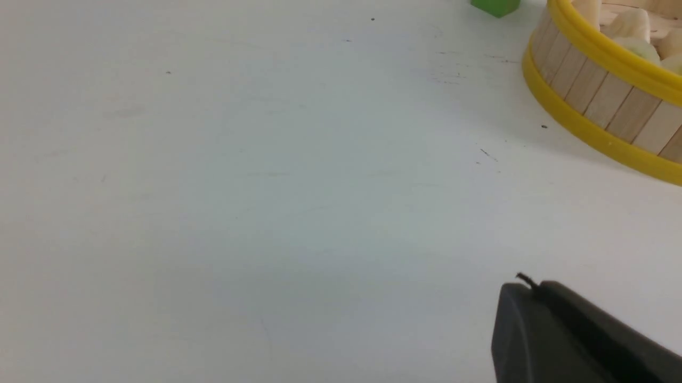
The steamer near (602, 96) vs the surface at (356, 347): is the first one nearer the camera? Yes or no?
no
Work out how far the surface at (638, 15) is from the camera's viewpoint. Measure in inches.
Its depth is about 14.9 in.
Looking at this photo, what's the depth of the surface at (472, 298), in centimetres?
About 23.2 cm from the camera.
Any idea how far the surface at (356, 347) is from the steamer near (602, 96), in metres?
approx 0.235 m
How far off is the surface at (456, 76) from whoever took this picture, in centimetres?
Depth: 37.3 cm.
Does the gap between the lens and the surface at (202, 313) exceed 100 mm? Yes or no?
yes
